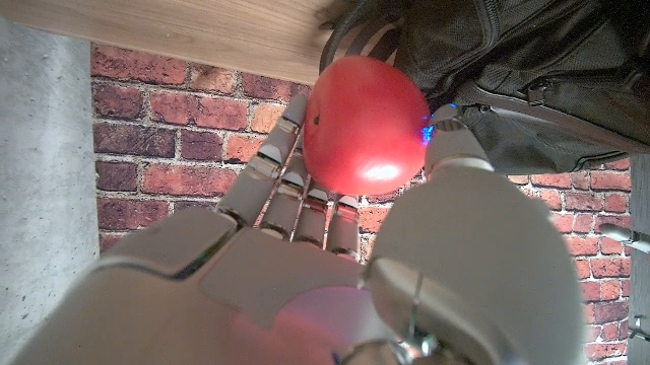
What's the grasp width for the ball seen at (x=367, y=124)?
2.4 inches.
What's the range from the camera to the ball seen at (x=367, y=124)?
4.2 inches.
